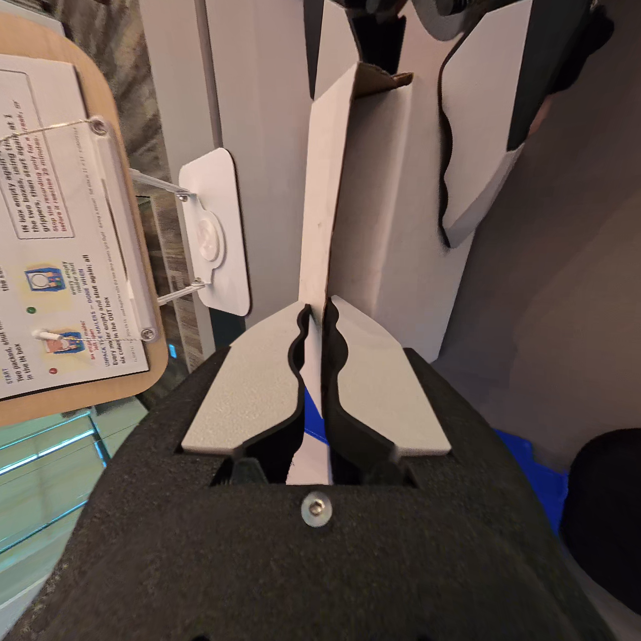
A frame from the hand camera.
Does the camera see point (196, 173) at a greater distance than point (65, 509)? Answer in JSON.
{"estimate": false}
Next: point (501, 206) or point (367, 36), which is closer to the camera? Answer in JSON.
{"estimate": "point (367, 36)"}
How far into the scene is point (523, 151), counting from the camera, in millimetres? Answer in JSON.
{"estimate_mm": 159}
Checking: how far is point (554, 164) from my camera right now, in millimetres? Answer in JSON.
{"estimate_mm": 152}
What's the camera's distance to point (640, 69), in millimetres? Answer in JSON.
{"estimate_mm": 125}
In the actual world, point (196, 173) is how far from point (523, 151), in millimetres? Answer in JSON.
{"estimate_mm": 406}
